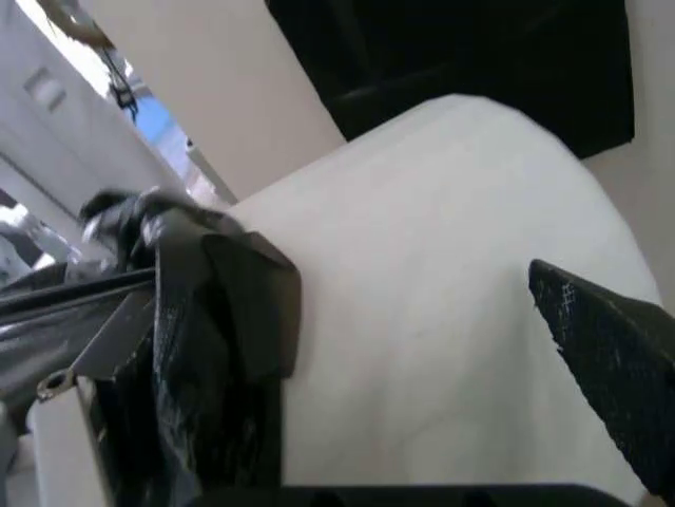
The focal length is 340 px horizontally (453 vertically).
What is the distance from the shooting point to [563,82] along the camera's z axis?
0.284m

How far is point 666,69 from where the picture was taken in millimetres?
275

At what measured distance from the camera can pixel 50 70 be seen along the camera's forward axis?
1.046 m

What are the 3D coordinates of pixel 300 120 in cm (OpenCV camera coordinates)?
(-4.7, -15.3, 52.5)

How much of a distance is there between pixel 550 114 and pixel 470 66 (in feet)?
0.256

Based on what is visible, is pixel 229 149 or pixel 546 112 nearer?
pixel 546 112

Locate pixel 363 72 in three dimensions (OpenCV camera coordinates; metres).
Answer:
(0.036, -0.152, 0.379)

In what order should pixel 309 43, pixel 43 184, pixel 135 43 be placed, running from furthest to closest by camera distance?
pixel 43 184 → pixel 135 43 → pixel 309 43

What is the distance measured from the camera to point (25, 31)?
1.023 m

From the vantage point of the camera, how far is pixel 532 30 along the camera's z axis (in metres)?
0.271

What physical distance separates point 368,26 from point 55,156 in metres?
1.134

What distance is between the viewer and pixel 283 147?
0.587m

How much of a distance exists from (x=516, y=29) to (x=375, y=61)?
0.444ft

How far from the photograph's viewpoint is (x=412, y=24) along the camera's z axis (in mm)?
315

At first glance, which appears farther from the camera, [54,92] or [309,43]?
[54,92]

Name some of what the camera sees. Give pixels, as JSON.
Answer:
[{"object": "white bin", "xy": [443, 286]}]

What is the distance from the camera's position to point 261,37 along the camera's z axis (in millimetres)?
455

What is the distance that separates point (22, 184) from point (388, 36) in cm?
121.5
